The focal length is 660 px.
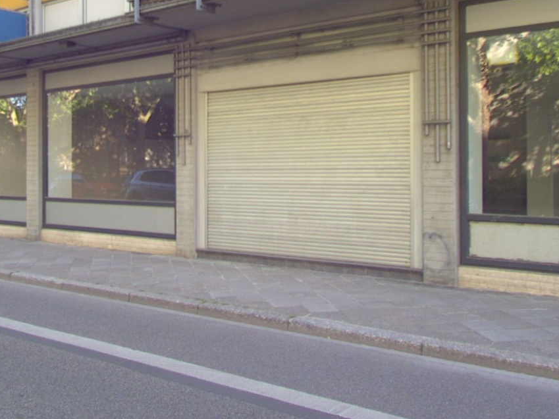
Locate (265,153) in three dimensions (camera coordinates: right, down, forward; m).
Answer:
(-0.23, -0.81, 9.76)

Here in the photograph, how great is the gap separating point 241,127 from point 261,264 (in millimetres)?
2006

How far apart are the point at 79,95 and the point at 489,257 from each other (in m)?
8.37

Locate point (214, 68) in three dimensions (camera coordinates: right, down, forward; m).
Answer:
(-1.00, -2.14, 10.11)

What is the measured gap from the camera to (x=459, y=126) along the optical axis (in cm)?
822

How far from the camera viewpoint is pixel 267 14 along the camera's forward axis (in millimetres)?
9473

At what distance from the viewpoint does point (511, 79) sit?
1292cm

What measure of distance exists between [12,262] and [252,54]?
498 centimetres

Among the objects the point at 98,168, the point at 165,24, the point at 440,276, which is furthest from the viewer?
the point at 98,168

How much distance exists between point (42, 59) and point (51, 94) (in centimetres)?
73

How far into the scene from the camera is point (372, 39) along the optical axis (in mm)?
8691

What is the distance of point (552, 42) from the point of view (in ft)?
28.6

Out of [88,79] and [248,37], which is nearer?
[248,37]

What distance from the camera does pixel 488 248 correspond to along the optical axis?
823 cm

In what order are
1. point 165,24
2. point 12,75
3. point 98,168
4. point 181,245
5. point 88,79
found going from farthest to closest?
point 98,168 → point 12,75 → point 88,79 → point 181,245 → point 165,24

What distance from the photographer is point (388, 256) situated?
8918 millimetres

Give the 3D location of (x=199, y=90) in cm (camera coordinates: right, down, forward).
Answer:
(-126, -184, 1032)

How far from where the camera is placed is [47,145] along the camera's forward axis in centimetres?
1248

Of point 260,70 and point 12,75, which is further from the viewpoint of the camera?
point 12,75

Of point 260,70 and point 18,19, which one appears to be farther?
point 18,19

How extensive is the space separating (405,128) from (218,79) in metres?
3.04

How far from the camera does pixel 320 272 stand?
9.26 metres

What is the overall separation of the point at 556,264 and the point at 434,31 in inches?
115
